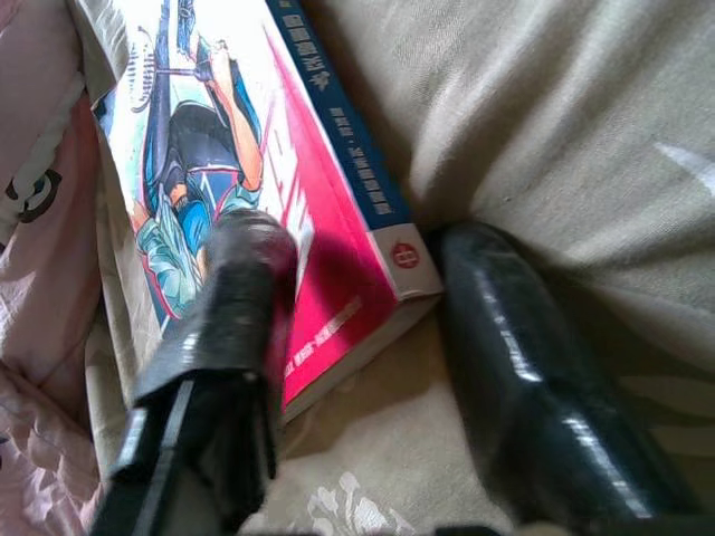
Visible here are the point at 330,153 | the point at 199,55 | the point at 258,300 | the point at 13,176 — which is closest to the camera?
the point at 258,300

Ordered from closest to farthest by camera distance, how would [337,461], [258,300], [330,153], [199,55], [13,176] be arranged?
[258,300] < [330,153] < [337,461] < [199,55] < [13,176]

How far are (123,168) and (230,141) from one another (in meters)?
0.119

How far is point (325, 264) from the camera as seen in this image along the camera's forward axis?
0.104 meters

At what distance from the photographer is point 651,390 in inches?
2.89

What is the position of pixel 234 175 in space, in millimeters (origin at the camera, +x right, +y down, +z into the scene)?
(-40, -29, 148)

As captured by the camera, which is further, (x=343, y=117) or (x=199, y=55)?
(x=199, y=55)

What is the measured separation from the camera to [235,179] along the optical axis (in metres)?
0.148

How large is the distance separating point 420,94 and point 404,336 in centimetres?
5.5

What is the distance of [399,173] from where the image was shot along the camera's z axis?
0.100 m

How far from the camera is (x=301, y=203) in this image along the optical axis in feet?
0.365

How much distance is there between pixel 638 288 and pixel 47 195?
1.192 feet

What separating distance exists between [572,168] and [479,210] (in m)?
0.019

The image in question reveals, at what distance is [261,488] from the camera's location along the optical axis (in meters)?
0.070

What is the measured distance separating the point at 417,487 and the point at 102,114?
0.272 m

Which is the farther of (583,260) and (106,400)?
(106,400)

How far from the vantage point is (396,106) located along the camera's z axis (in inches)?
4.00

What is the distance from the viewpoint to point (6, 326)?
338 millimetres

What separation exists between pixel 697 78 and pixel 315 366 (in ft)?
0.304

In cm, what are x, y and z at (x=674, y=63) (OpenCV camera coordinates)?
(4.7, -2.9, 6.5)

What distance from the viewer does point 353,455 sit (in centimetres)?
12.7

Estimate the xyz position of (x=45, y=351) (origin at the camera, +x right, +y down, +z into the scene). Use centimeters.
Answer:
(-24.3, 7.0, 34.9)

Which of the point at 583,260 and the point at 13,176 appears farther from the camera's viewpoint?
the point at 13,176
